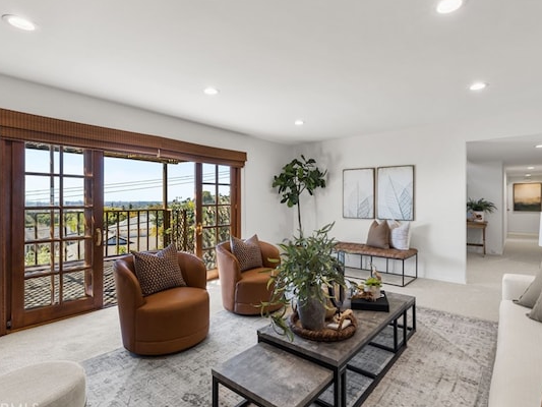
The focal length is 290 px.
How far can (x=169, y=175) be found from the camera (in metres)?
4.90

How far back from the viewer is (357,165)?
17.9 ft

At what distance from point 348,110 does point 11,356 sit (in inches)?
168

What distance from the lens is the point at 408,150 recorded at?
4.85 metres

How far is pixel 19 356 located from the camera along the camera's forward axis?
2550 millimetres

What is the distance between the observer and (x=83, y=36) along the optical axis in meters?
2.22

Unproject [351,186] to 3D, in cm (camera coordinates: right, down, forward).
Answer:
(154, -32, 553)

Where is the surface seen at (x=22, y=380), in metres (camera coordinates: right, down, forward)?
(-1.11, 0.79, 1.40)

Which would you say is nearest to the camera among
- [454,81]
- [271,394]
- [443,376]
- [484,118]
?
[271,394]

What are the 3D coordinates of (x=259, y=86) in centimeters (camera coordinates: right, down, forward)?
(-11, -124, 314)

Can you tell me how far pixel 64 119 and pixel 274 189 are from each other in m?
3.59

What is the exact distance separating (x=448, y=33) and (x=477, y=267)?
485cm

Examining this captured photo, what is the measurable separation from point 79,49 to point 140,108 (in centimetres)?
152

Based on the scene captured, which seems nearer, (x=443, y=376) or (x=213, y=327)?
(x=443, y=376)

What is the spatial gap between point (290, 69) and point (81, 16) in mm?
1590

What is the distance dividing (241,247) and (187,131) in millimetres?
2042

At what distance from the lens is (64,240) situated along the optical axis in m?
3.38

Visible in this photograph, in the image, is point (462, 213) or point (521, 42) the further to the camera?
point (462, 213)

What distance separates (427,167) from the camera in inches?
183

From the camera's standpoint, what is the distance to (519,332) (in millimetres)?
1769

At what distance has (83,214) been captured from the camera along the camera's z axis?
353 centimetres

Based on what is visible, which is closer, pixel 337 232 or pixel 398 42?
pixel 398 42

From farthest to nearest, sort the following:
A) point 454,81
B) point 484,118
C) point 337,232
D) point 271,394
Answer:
point 337,232
point 484,118
point 454,81
point 271,394
